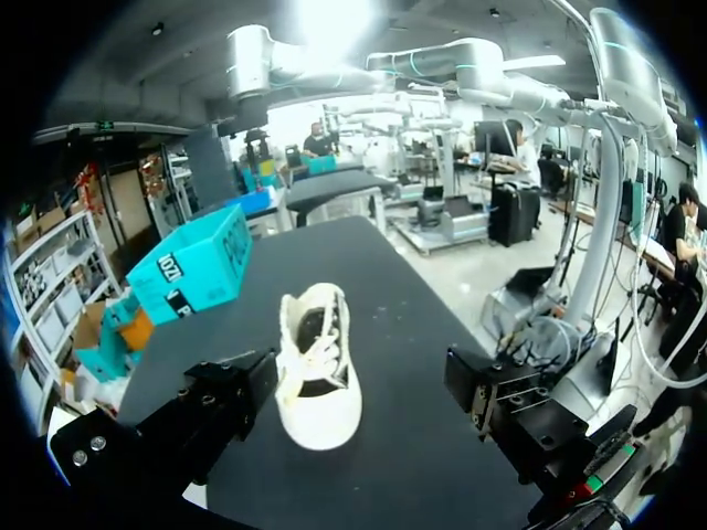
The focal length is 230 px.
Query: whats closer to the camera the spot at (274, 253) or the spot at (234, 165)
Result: The spot at (274, 253)
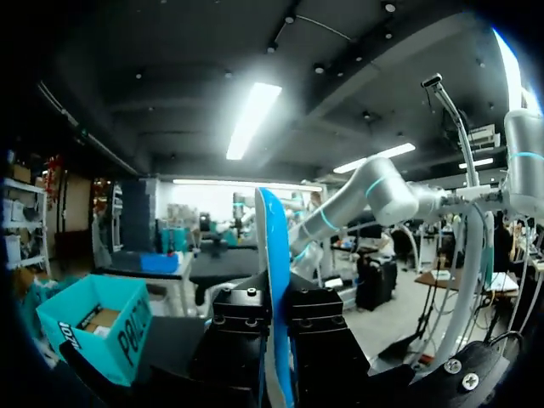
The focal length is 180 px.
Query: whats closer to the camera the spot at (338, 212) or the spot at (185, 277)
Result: The spot at (338, 212)
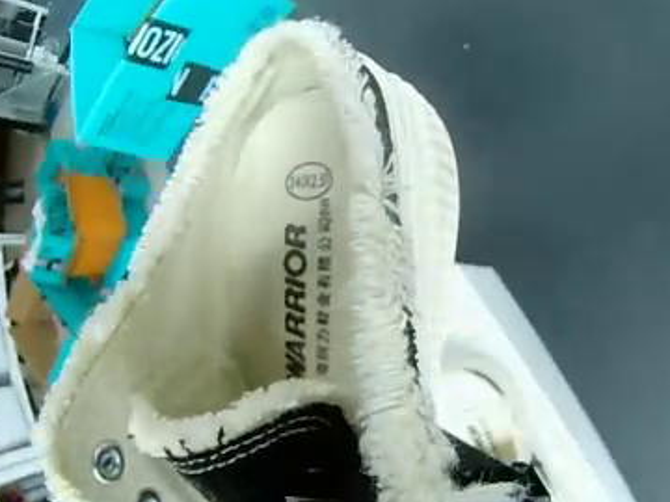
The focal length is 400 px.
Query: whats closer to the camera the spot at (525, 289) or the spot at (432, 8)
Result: The spot at (525, 289)
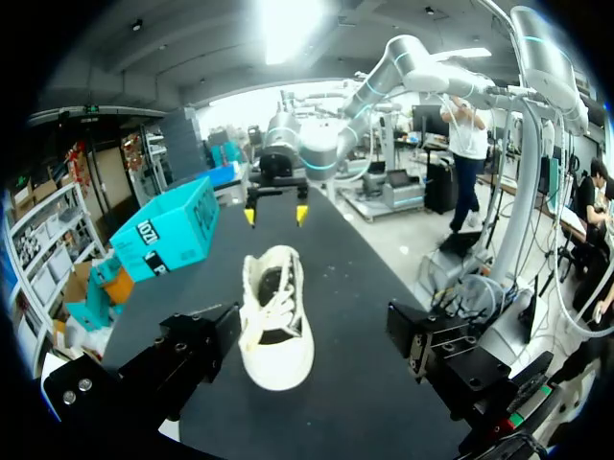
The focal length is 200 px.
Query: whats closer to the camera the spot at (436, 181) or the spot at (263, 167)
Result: The spot at (263, 167)
